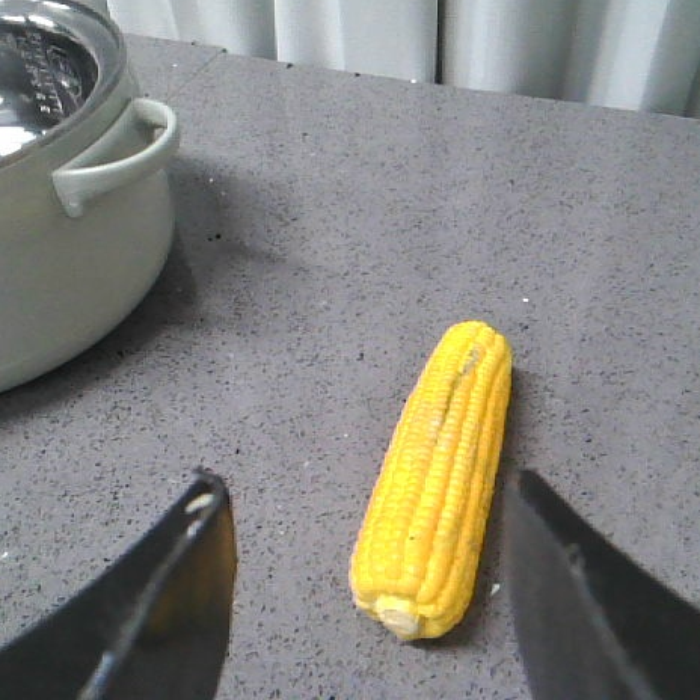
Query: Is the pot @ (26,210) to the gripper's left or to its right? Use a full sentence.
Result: Relative to the gripper, the pot @ (26,210) is on the left.
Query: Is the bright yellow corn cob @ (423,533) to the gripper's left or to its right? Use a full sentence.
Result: Relative to the gripper, the bright yellow corn cob @ (423,533) is on the right.
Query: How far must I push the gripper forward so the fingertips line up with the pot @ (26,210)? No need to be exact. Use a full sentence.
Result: Looking down the gripper's axis, the fingertips are behind the pot @ (26,210) by 23 cm.
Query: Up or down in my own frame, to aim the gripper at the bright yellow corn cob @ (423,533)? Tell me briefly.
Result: You'd move down.
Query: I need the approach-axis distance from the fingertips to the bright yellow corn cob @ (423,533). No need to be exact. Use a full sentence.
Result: Ignoring sideways offset, the bright yellow corn cob @ (423,533) is ahead of the fingertips along the approach axis by 13 cm.
